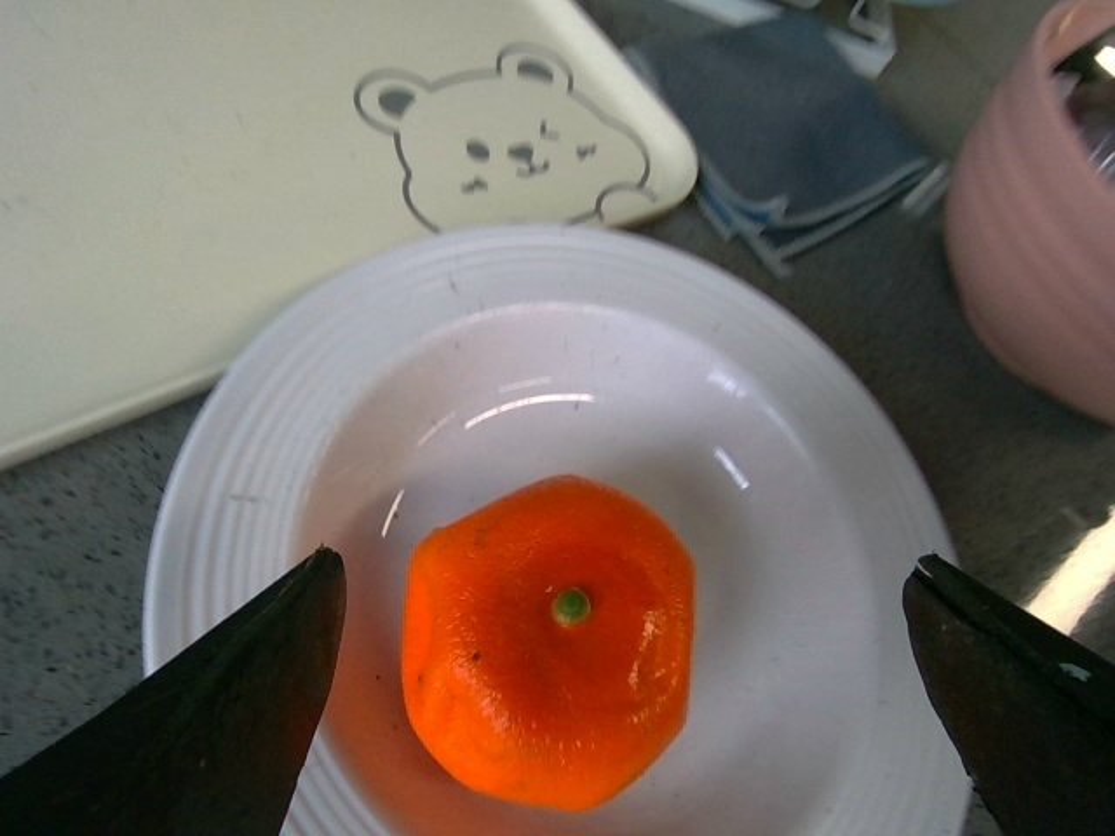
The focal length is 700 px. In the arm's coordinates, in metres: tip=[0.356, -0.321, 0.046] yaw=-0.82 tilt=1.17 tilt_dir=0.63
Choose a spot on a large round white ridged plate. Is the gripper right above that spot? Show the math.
Large round white ridged plate: at (229, 505)
Where the gripper would land: (532, 664)
Offset right in the image: about -0.067 m
Offset up in the image: about 0.035 m
Image right, in the arm's axes = (cos(yaw), sin(yaw)) = (cos(-0.82), sin(-0.82)) = (0.682, -0.731)
Image up, in the arm's axes = (-sin(yaw), cos(yaw)) = (0.731, 0.682)
Move = offset right * image right + offset up * image up = -0.067 * (0.682, -0.731) + 0.035 * (0.731, 0.682) = (-0.020, 0.073) m
Target = tip + move = (0.356, -0.321) + (-0.020, 0.073) = (0.336, -0.248) m
Length of the move = sqrt((-0.020)^2 + 0.073^2) = 0.076 m
Lined up (within 0.02 m)? 0.076 >= 0.02, so no
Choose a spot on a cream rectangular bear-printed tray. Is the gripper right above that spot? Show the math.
Cream rectangular bear-printed tray: at (211, 175)
Where the gripper would land: (532, 664)
Offset right in the image: about -0.110 m
Offset up in the image: about 0.165 m
Image right, in the arm's axes = (cos(yaw), sin(yaw)) = (cos(-0.82), sin(-0.82)) = (0.682, -0.731)
Image up, in the arm's axes = (-sin(yaw), cos(yaw)) = (0.731, 0.682)
Move = offset right * image right + offset up * image up = -0.110 * (0.682, -0.731) + 0.165 * (0.731, 0.682) = (0.046, 0.193) m
Target = tip + move = (0.356, -0.321) + (0.046, 0.193) = (0.402, -0.128) m
Length of the move = sqrt(0.046^2 + 0.193^2) = 0.198 m
Lined up (within 0.02 m)? 0.198 >= 0.02, so no
